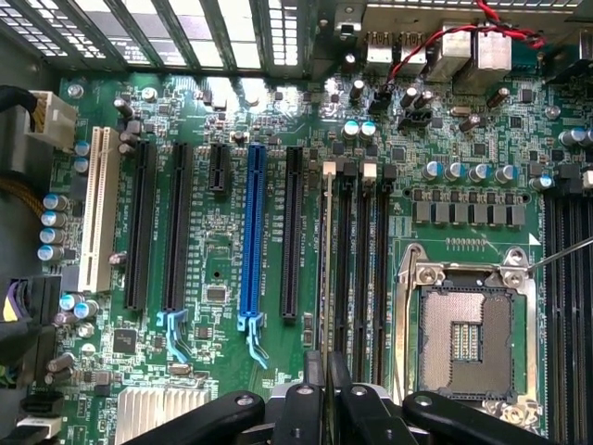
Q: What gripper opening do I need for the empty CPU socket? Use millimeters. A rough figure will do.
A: That'd be about 47 mm.
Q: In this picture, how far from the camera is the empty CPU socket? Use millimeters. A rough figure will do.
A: Approximately 194 mm.
